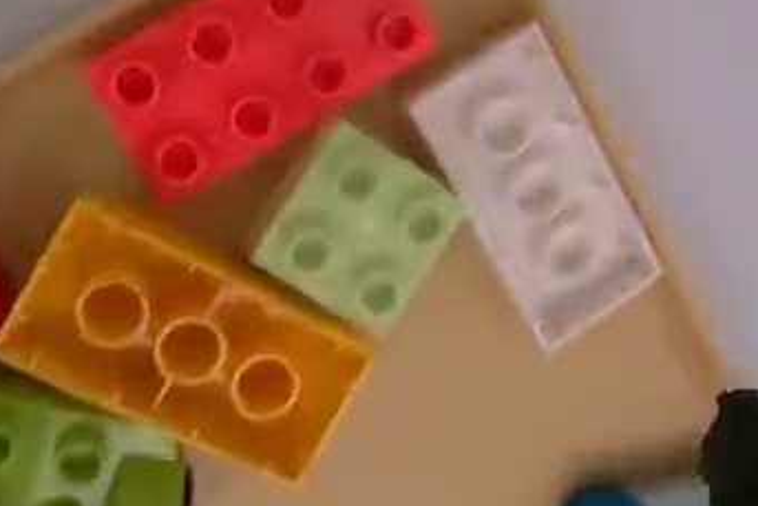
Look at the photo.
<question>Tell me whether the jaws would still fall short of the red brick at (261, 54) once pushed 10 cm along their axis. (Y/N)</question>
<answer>N</answer>
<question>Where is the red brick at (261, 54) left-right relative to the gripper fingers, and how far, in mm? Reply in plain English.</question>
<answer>The side-to-side move that centers the gripper on the red brick at (261, 54) is 12 mm to the left.</answer>
